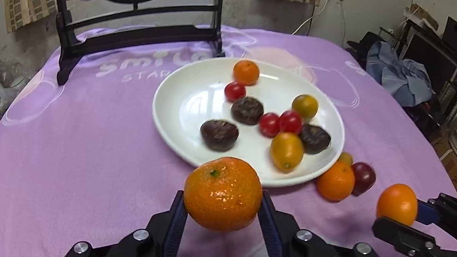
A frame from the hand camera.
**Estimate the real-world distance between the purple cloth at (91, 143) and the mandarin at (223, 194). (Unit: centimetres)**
21.3

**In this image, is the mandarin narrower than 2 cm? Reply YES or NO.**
NO.

